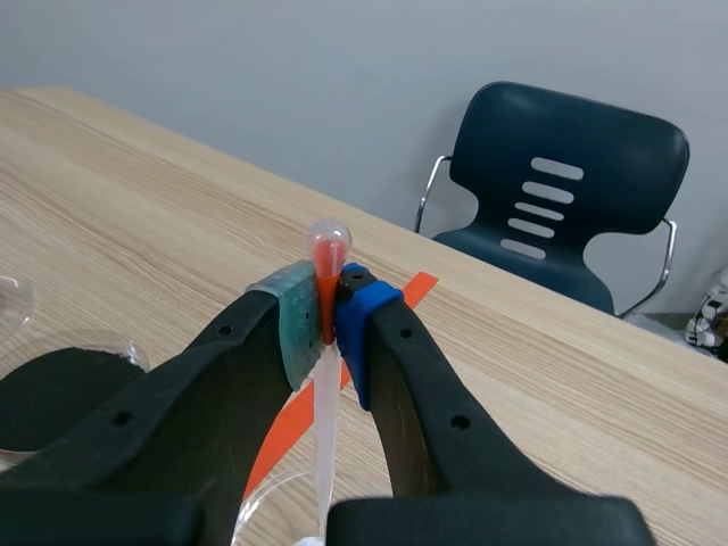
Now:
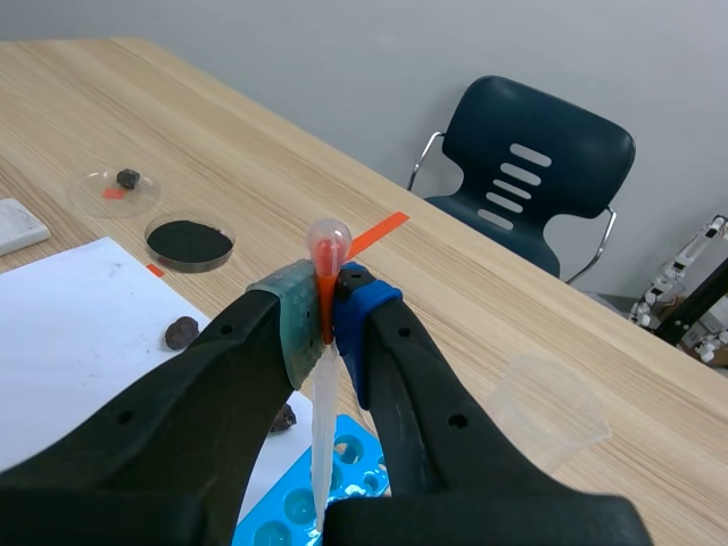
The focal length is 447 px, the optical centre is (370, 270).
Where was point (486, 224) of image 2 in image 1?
[511, 256]
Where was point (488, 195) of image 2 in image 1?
[511, 221]
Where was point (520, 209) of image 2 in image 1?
[551, 233]
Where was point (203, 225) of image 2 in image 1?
[99, 352]
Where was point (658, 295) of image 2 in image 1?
[717, 308]
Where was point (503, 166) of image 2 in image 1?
[525, 186]
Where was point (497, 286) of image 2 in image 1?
[597, 377]
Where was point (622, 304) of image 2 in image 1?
[673, 322]
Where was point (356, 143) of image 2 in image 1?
[347, 182]
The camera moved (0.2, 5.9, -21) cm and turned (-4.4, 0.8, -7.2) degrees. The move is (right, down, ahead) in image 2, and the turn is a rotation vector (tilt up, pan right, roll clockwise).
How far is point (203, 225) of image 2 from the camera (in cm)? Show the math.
Same point in image 1: (99, 352)
Lens distortion: small
With the camera's turn undone = (99, 352) rotated by (4.4, -0.8, 7.2) degrees = (87, 283)
Parallax in x = 87 - 203 = -116 px
Pixels from centre = 87 - 370 = -283 px
Depth = (focal length * move right - pixels from centre * move ahead) / parallax = (447 * 0.2 - (-283) * (-21)) / (-116) = (89.4 - 5943) / (-116) = -5853.6 / (-116) = 50.5 cm
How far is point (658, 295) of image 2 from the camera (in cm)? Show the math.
Same point in image 1: (717, 308)
Lens distortion: small
With the camera's turn undone = (717, 308) rotated by (4.4, -0.8, 7.2) degrees = (699, 315)
Parallax in x = 699 - 658 = 41 px
Pixels from centre = 699 - 370 = 329 px
Depth = (focal length * move right - pixels from centre * move ahead) / parallax = (447 * 0.2 - 329 * (-21)) / 41 = (89.4 - (-6909)) / 41 = 6998.4 / 41 = 170.7 cm
